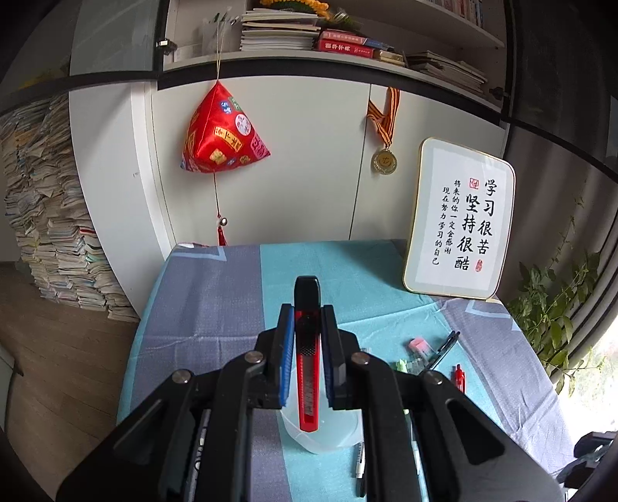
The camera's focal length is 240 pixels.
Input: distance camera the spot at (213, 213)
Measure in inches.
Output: I'd say 23 inches.
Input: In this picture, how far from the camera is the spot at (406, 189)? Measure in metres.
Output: Maybe 0.62 metres.
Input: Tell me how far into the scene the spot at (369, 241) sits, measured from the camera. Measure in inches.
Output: It's about 18 inches away.
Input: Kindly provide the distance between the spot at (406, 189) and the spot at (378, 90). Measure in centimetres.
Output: 29 centimetres or so.
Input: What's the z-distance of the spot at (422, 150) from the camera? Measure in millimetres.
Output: Around 298 millimetres.
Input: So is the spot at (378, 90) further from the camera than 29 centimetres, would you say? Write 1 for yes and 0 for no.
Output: 1
